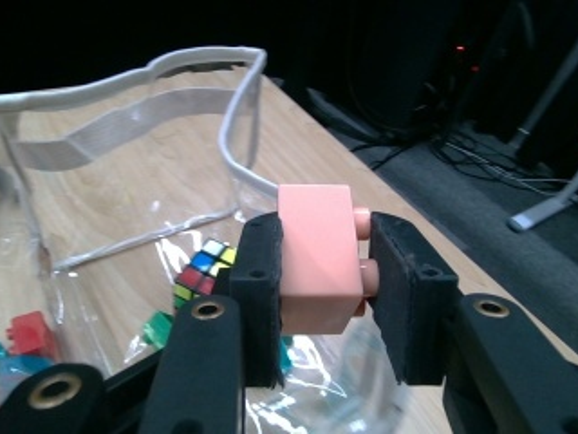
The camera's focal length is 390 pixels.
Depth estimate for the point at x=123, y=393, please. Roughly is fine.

It's about 61mm away.

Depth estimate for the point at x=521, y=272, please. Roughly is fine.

It's about 1432mm away.

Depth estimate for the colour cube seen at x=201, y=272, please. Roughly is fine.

It's about 321mm away.

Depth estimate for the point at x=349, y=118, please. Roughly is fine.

It's about 1842mm away.

